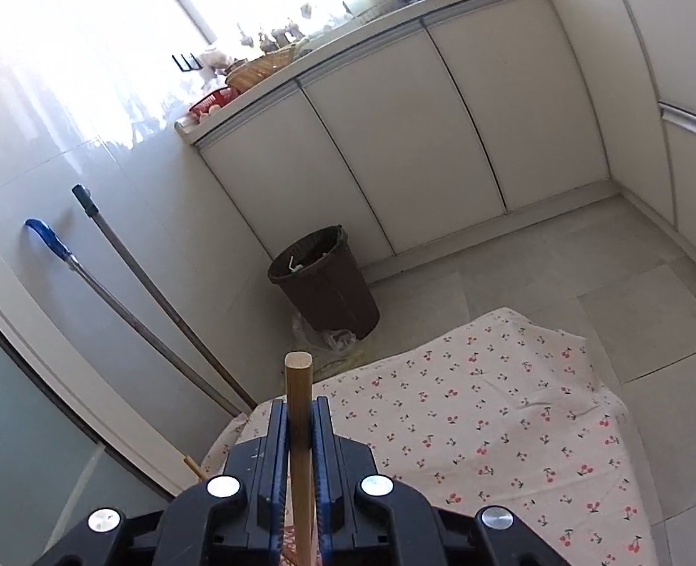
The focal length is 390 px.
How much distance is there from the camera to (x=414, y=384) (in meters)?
0.54

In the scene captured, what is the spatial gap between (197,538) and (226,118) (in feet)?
3.98

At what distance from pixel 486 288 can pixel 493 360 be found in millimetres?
607

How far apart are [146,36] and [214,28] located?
0.49 meters

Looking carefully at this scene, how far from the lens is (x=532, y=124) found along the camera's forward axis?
0.98 meters

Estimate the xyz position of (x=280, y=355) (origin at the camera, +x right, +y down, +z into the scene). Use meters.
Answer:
(-0.208, 0.225, 1.167)

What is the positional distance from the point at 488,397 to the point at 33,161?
36.36 inches

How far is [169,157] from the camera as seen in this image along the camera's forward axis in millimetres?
1013

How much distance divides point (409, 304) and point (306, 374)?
1.09 meters

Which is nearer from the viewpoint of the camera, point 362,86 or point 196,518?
point 196,518

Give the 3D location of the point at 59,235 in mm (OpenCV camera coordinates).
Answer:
(-561, -109, 601)

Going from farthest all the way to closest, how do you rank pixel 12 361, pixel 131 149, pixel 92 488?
pixel 131 149 → pixel 92 488 → pixel 12 361

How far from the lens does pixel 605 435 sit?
0.33 m

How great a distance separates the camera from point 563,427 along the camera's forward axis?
37.0 centimetres

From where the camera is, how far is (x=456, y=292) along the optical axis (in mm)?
1121

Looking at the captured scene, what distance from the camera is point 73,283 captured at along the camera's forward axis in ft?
1.97

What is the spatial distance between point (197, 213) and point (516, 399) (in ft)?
3.16

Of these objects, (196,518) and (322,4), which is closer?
(196,518)

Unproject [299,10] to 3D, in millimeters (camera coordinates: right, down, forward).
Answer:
(-166, -1187, 1355)

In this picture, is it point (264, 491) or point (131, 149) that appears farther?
point (131, 149)

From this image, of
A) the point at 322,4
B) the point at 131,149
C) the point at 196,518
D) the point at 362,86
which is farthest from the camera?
the point at 322,4

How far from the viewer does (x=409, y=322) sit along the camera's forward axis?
1110mm

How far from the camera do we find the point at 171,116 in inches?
42.47
